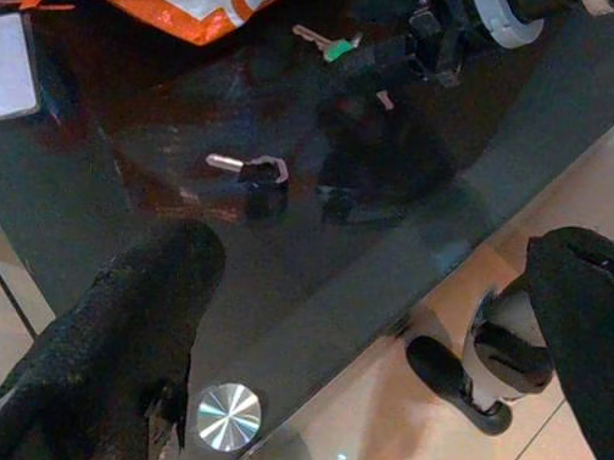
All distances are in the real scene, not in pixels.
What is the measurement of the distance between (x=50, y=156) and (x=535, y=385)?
458 mm

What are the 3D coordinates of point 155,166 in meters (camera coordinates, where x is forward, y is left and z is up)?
(0.287, 0.087, 0.037)

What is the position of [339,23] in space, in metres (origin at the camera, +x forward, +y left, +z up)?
(0.331, -0.022, 0.141)

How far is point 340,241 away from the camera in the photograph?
27.5 centimetres

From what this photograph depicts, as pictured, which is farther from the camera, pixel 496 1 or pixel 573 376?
pixel 496 1

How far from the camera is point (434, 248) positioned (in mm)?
276

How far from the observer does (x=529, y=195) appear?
291 mm

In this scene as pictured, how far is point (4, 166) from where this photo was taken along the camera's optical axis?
0.281m

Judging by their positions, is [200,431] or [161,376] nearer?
[161,376]

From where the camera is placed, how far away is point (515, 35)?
20.9cm

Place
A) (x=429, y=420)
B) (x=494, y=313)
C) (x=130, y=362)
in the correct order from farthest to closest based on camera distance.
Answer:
1. (x=429, y=420)
2. (x=494, y=313)
3. (x=130, y=362)

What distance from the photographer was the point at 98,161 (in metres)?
0.286

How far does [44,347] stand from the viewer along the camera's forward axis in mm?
63

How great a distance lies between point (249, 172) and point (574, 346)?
222 millimetres

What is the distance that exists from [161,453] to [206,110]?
0.254 meters

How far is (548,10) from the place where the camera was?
0.199m

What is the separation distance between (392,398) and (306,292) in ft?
1.896

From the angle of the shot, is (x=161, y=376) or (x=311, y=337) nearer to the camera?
(x=161, y=376)

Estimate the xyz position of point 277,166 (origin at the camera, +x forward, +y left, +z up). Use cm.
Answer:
(28.3, 1.7, 3.6)

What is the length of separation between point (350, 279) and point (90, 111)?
184 mm

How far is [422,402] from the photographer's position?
2.530 ft

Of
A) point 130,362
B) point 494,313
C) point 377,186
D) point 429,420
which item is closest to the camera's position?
point 130,362

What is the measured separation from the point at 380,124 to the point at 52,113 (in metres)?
0.196
